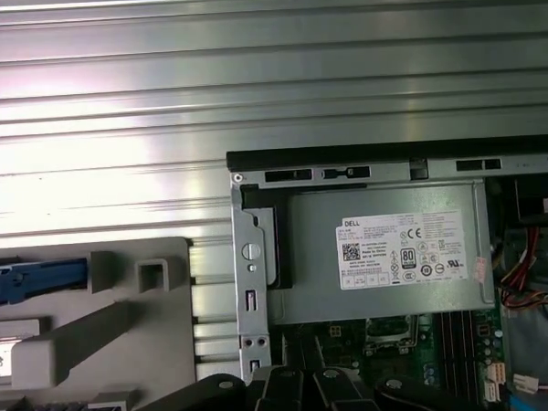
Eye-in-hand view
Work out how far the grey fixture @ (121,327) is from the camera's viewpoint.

13.5in

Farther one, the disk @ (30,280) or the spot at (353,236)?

the disk @ (30,280)

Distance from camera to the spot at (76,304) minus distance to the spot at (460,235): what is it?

5.5in

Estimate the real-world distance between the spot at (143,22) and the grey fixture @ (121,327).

12.4in

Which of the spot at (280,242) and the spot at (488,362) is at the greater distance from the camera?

the spot at (488,362)

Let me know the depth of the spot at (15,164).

14.7in

